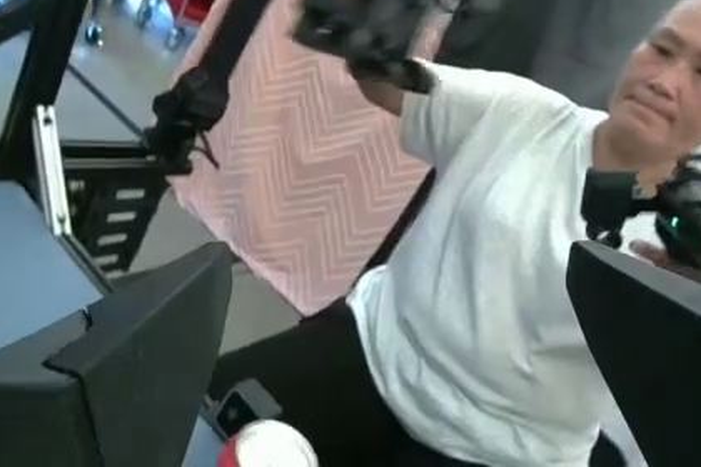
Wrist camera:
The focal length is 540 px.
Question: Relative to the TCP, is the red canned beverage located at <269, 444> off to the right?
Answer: No

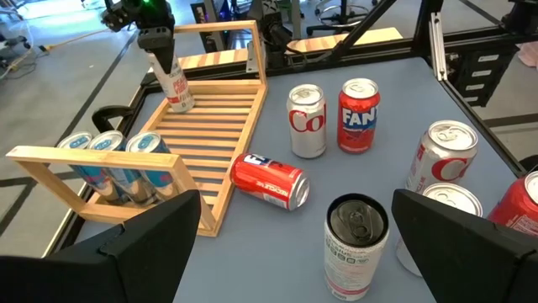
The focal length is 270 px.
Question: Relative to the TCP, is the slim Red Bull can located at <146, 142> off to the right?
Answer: No

